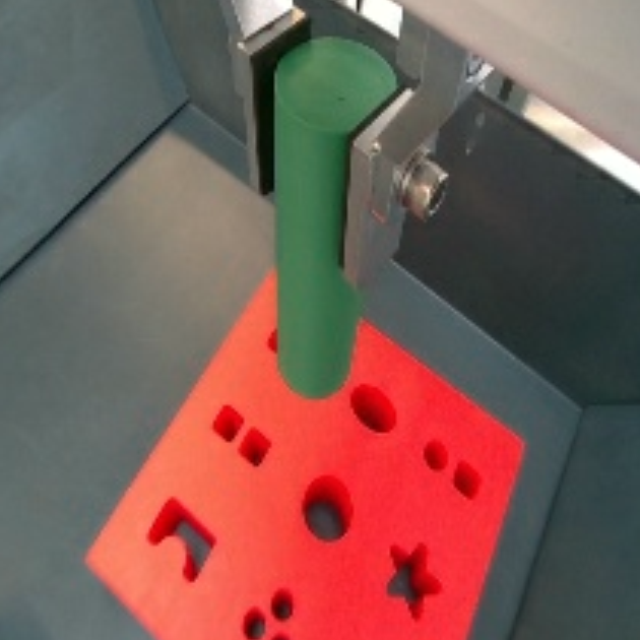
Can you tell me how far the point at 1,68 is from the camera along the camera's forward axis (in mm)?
435

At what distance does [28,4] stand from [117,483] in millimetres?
363

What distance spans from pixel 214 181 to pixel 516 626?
0.414 meters

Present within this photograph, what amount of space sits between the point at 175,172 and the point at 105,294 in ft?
0.432

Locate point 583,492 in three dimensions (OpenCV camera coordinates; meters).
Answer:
(0.212, 0.104, 0.392)

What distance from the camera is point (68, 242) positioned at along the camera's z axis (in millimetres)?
465

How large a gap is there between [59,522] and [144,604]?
0.111m

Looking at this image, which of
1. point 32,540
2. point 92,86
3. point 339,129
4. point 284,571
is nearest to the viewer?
point 339,129

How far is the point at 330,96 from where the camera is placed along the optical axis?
12.5 centimetres

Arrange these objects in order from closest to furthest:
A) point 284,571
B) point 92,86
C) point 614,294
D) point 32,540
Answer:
point 284,571, point 32,540, point 614,294, point 92,86

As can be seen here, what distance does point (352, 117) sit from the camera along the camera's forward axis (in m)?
0.122

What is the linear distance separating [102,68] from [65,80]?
40 mm

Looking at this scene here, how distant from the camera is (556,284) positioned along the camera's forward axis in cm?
40.8

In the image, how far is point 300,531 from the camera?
13.02 inches

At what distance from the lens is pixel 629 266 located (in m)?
0.368

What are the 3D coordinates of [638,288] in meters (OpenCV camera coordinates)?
(0.242, -0.019, 0.370)

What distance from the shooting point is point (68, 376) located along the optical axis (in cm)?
41.1

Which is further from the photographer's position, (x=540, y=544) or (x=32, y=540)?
(x=540, y=544)

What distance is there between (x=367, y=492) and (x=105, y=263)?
0.303 m

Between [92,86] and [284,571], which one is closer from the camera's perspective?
[284,571]

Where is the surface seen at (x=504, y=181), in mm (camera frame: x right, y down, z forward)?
(153, -87, 398)

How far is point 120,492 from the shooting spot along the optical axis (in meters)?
0.377

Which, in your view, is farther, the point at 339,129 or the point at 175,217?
the point at 175,217
